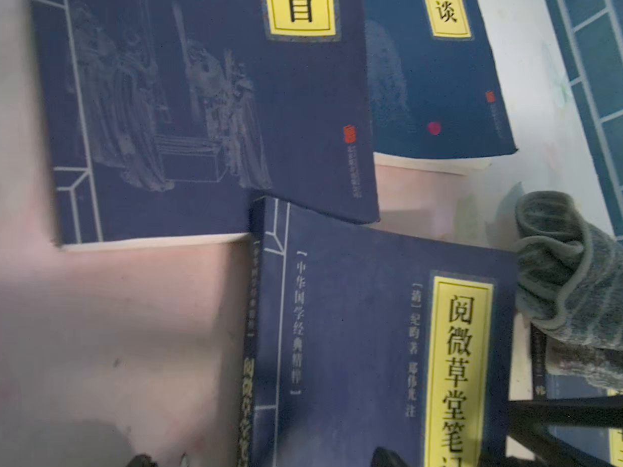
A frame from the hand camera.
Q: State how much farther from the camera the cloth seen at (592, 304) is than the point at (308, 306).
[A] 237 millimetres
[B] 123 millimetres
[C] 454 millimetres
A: B
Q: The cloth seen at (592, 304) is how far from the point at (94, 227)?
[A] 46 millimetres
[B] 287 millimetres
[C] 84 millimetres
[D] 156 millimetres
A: B
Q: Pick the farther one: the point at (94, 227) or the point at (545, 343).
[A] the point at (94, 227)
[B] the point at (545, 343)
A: B
